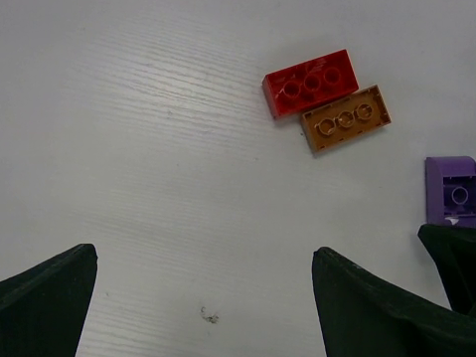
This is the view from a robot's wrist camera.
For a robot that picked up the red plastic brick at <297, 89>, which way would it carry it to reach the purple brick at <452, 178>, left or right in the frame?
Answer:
Right
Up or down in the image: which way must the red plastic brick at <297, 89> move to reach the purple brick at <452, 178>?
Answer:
Down
